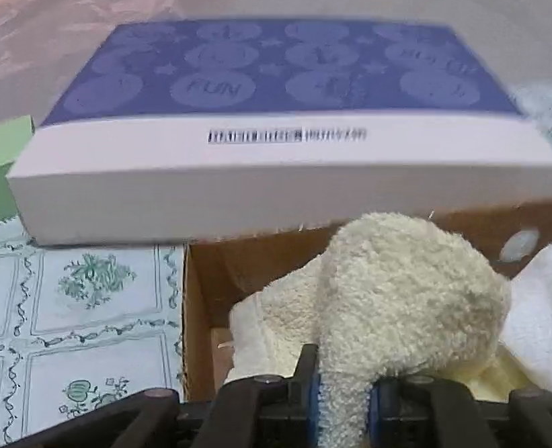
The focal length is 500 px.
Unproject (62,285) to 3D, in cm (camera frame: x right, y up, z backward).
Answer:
(-13.5, -3.7, -29.3)

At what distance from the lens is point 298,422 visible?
93 mm

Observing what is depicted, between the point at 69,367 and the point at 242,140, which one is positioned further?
the point at 242,140

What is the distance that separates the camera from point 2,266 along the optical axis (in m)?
0.31

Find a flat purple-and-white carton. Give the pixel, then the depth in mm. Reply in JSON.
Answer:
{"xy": [287, 124], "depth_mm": 314}

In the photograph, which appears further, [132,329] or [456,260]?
[132,329]

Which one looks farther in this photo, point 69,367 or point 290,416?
point 69,367

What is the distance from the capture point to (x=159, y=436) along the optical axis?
0.273ft

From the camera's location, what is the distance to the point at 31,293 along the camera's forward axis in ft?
0.95

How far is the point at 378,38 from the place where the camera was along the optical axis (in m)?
0.43

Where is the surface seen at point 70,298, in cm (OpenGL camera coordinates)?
(-12.6, -4.4, -28.6)

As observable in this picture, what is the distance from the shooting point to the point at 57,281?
0.970ft

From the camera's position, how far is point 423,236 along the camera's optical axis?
12.6 centimetres

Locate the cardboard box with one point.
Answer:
(198, 291)

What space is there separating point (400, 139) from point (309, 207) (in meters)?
0.07

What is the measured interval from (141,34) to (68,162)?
0.704ft

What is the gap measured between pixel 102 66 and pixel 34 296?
0.21 m

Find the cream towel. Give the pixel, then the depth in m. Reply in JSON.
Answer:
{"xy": [407, 291], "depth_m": 0.121}

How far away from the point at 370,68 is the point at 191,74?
5.54 inches

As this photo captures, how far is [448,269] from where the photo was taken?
4.79 inches
